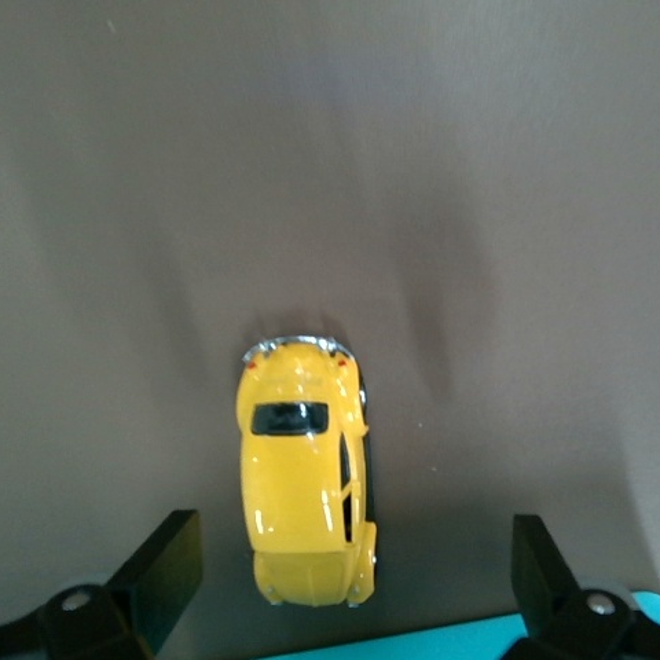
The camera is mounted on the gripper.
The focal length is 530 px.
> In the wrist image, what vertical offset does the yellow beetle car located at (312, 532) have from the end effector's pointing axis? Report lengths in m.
down: 0.006 m
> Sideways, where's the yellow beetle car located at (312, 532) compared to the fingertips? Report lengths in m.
left: 0.016 m
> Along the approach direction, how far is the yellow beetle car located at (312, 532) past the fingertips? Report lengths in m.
0.007 m
